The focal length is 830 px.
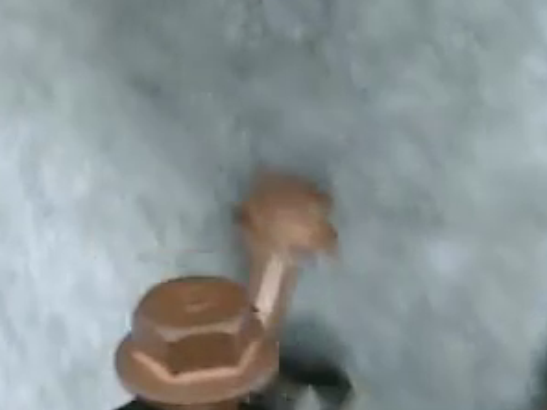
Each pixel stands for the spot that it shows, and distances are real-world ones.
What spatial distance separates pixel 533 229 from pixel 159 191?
73 millimetres

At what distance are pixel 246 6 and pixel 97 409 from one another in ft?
0.288

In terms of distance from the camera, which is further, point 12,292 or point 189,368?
point 12,292

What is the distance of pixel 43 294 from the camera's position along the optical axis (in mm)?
166

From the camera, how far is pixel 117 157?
15.9 centimetres

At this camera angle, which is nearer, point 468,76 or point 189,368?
point 189,368

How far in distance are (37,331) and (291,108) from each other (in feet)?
0.225

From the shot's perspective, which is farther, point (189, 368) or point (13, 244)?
point (13, 244)

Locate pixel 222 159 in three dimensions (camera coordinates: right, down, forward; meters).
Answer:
(-0.010, -0.009, 0.160)

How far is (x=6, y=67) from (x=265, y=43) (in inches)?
1.86

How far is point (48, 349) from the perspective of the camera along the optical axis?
170 millimetres

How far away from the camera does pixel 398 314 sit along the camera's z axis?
17.0 centimetres

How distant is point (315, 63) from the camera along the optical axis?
15.5cm

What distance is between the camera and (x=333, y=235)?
0.510 feet

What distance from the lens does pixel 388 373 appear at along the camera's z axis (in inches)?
6.84

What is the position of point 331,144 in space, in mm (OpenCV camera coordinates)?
(11, -11, 160)

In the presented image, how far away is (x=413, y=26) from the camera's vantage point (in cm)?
15.4

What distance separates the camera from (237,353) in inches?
4.38

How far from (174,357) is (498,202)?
0.081 meters

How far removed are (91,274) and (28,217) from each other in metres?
0.017

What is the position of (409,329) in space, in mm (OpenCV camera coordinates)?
(28, 26, 171)
